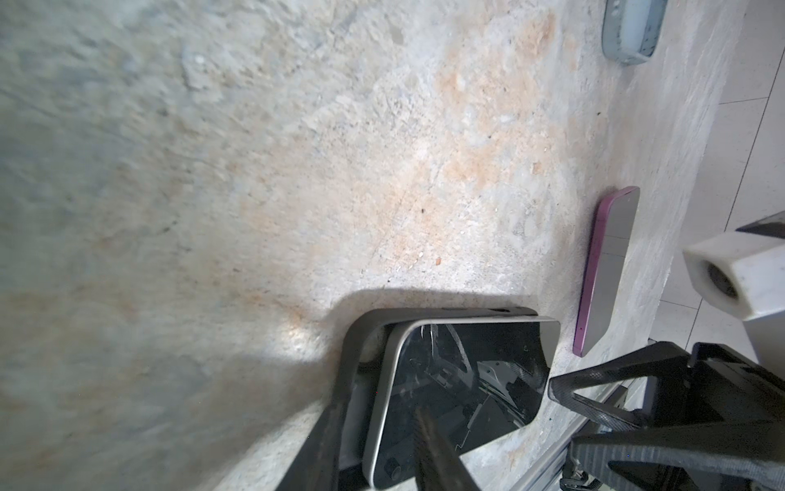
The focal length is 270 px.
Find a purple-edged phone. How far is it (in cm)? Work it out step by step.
Pixel: (614, 220)
Edge pixels: (584, 355), (621, 189)
Apparent size = sqrt((621 - 584)^2 + (355 - 189)^2) = 170 px
Real size ≈ 14.7 cm
Distance = focal length * real size / apparent size = 270 * 14.7 / 170 = 23.3 cm
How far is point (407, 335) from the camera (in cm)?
10.1
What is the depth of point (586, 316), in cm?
24.9
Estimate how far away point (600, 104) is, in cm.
19.0
